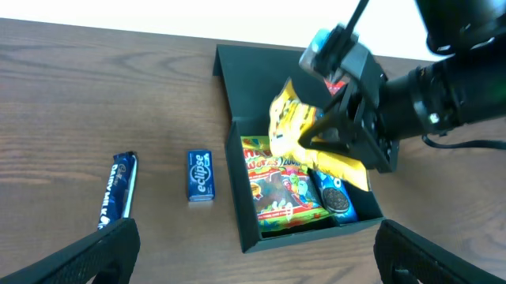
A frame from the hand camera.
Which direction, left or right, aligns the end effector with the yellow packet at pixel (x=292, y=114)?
right

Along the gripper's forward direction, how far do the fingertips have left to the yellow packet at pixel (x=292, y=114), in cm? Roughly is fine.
22

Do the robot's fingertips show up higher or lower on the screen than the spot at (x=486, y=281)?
higher

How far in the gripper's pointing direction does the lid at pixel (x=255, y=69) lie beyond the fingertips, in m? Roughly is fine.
0.41

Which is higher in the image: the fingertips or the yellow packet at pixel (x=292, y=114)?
the yellow packet at pixel (x=292, y=114)

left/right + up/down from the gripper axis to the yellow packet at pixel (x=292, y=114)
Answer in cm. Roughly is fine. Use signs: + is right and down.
5, 3

